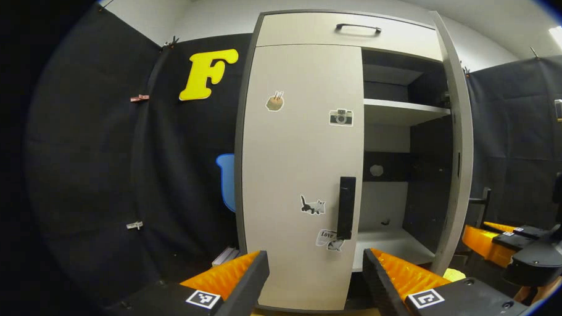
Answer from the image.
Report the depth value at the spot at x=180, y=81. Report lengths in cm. The camera sees the spot at x=180, y=81 at a depth of 84.1 cm.
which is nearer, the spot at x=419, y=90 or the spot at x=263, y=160 Of the two, the spot at x=419, y=90 and the spot at x=263, y=160, the one nearest the camera is the spot at x=263, y=160.
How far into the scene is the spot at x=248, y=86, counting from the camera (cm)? Looking through the camera, the spot at x=248, y=86 is about 42.6 cm away.
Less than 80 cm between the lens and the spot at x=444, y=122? Yes
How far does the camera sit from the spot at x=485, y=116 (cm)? The estimated depth of the spot at x=485, y=116 from the camera is 62.7 cm.
